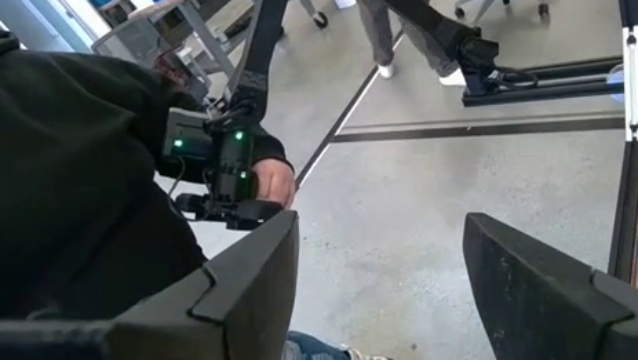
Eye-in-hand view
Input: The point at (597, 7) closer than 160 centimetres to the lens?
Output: No
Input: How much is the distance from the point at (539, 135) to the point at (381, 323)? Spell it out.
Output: One hundred three centimetres
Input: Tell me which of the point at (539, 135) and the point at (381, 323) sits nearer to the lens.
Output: The point at (381, 323)
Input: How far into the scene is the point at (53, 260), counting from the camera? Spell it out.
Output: Forty-five centimetres
